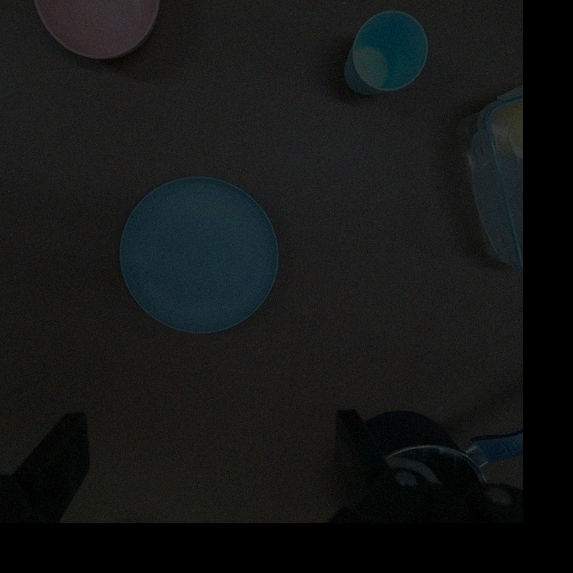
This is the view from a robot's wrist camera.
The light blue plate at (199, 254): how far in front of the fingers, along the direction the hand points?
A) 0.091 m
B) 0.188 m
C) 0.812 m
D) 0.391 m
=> D)
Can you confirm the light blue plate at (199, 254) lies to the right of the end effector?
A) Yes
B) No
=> B)
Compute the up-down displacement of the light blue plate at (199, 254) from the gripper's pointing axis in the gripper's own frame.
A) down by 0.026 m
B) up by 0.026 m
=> B)
